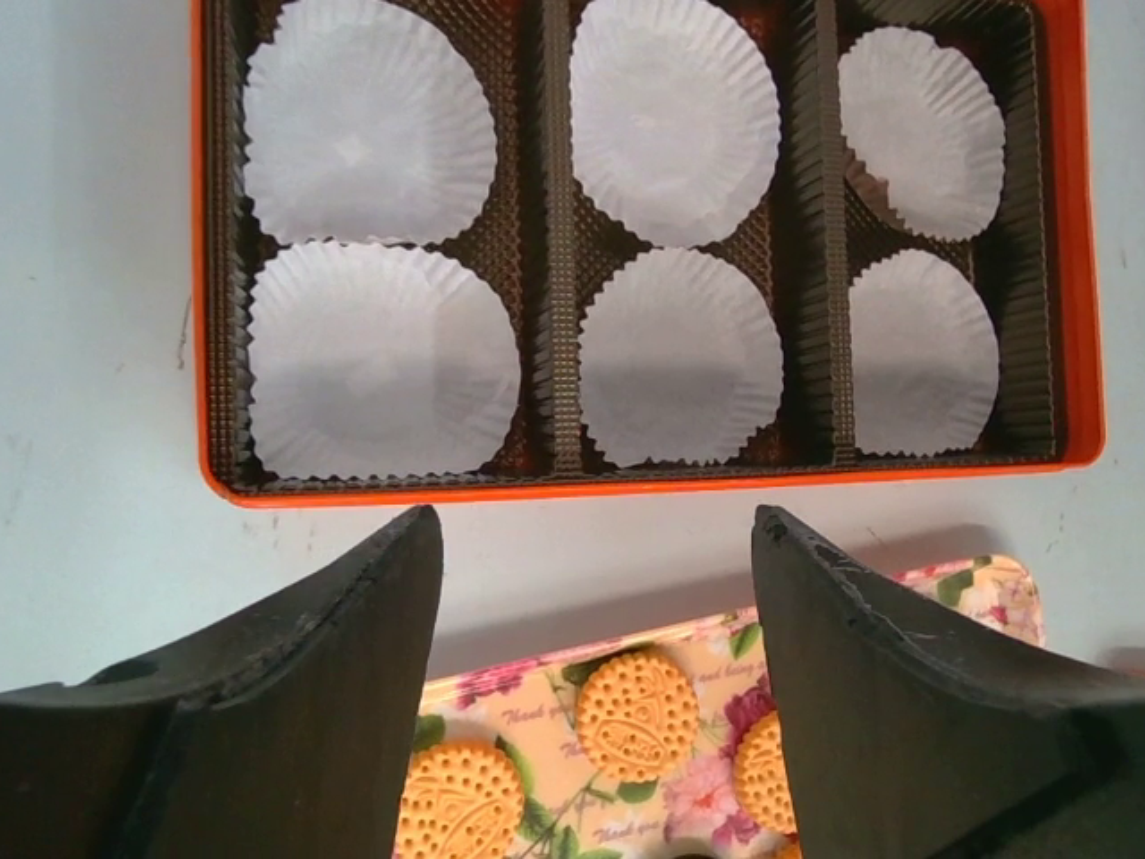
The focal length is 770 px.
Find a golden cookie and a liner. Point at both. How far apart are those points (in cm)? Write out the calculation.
Golden cookie: at (639, 705), depth: about 28.8 cm
Liner: at (539, 246), depth: about 26.1 cm
Difference across the image: about 16.9 cm
Depth difference = 28.8 - 26.1 = 2.7 cm
Total distance = sqrt(difference across the image^2 + depth difference^2) = sqrt(16.9^2 + 2.7^2) = 17.1 cm
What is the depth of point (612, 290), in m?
0.283
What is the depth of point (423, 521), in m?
0.136
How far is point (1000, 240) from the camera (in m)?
0.331
